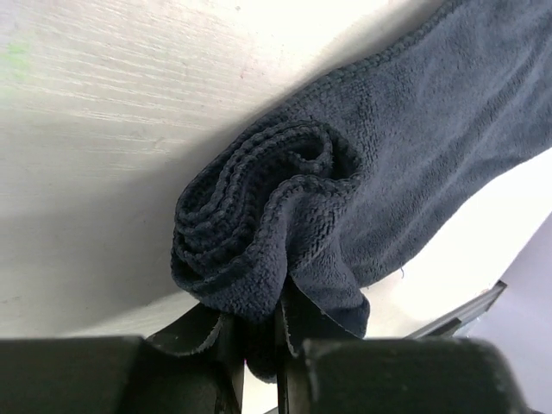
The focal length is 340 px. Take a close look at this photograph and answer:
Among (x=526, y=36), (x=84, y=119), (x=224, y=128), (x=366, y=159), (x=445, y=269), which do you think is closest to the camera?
(x=84, y=119)

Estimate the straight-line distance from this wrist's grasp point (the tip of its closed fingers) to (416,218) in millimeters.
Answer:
99

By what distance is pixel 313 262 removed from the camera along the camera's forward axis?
0.138 metres

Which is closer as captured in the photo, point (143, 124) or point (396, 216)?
point (143, 124)

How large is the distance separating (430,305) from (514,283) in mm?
368

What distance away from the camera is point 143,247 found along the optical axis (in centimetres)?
11.4

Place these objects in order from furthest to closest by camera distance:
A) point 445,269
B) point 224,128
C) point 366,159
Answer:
point 445,269 > point 366,159 > point 224,128

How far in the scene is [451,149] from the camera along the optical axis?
0.180 m

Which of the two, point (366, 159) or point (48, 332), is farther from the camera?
point (366, 159)

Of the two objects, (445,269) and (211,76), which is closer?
(211,76)

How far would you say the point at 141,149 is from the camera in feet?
0.312

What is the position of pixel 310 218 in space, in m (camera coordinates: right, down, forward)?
(0.010, 0.003, 0.116)

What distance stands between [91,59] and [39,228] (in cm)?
4.8

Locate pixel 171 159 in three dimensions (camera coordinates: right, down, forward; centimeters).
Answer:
(-3.4, -1.5, 10.3)

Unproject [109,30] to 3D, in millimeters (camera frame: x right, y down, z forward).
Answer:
(-39, -41, 76)

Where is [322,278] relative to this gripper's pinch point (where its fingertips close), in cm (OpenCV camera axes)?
(2.6, 0.6, 0.1)

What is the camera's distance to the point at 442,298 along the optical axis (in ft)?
1.395

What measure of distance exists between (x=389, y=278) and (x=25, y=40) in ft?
0.859

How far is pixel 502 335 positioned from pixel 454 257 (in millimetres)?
467

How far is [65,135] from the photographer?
0.082m

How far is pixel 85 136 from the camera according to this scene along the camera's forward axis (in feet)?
0.279

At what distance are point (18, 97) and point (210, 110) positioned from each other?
0.046m

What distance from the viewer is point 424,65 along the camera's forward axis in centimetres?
13.6

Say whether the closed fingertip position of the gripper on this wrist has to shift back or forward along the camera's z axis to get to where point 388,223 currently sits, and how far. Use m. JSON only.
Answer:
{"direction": "forward", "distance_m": 0.034}

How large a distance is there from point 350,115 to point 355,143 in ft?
0.038

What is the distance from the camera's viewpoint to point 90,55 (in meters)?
0.076

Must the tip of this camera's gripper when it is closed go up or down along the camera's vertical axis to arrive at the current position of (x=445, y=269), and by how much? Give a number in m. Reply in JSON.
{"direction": "down", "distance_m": 0.040}
